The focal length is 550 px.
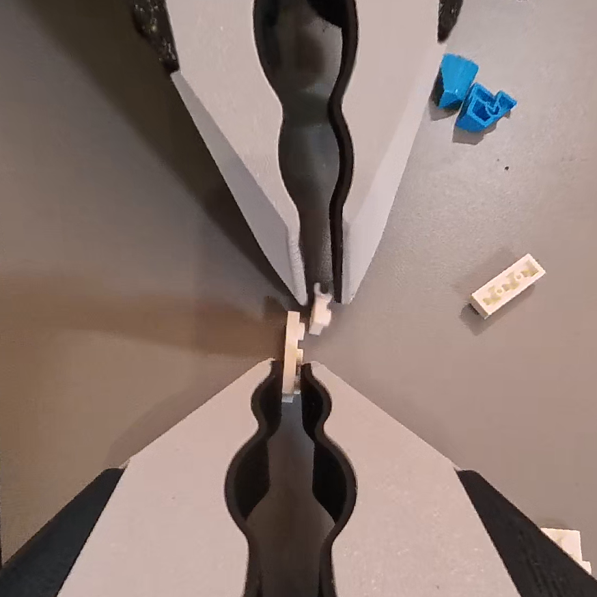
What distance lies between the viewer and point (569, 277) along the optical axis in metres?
0.177

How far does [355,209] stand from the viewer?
0.146 meters

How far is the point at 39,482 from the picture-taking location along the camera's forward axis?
0.134 metres

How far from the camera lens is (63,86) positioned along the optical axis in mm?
195

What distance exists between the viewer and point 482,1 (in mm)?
228
